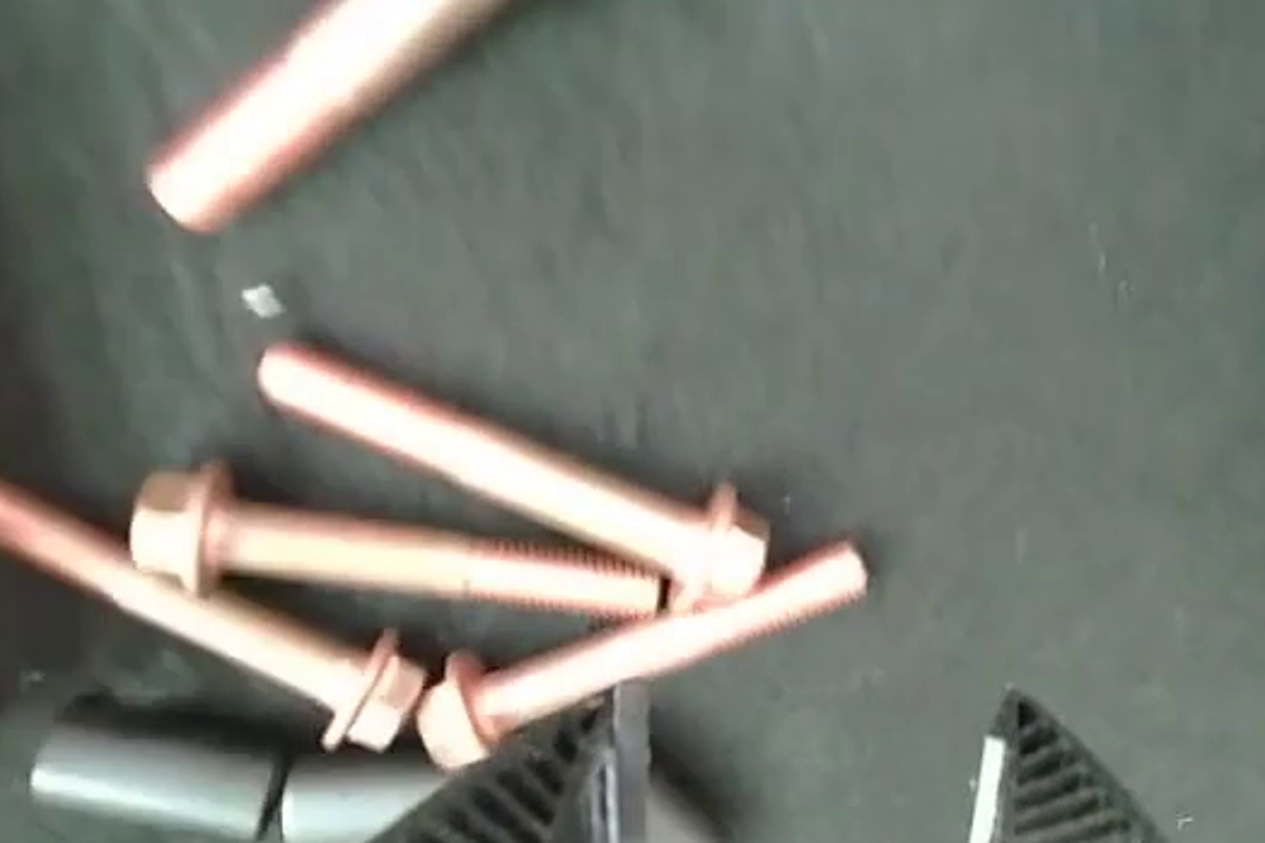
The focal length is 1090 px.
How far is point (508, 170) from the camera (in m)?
0.144
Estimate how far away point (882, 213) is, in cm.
14.9
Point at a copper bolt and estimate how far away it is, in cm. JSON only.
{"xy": [469, 711], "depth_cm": 18.3}
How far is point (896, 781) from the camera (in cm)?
19.9
